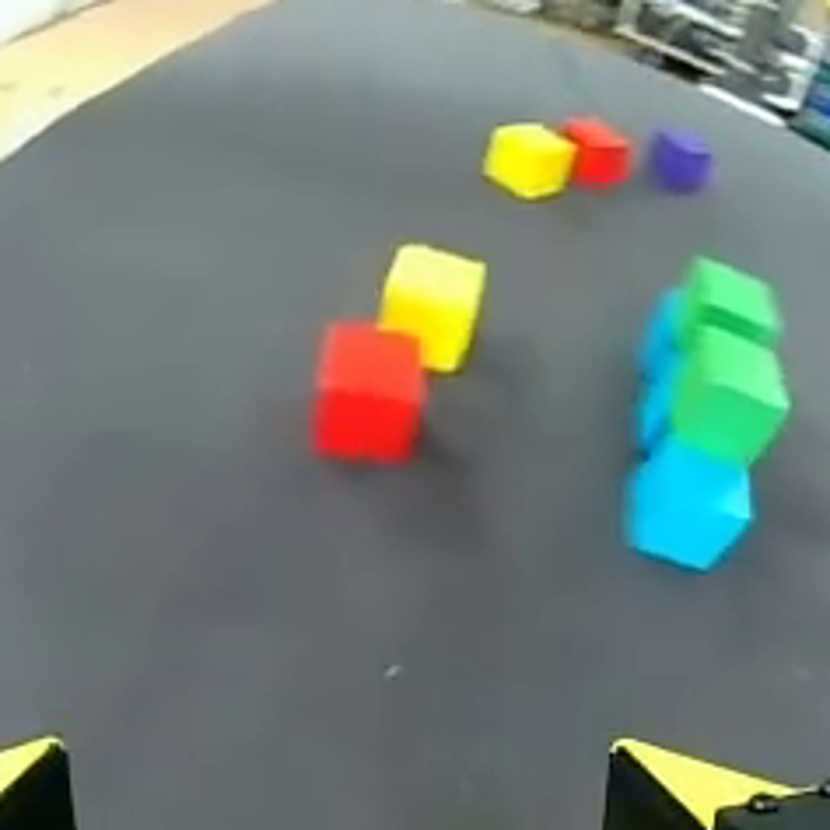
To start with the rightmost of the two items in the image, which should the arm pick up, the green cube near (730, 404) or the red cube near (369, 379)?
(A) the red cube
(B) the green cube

(B)

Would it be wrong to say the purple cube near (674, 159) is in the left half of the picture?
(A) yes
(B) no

(A)

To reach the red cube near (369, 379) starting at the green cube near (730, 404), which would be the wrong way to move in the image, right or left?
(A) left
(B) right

(B)

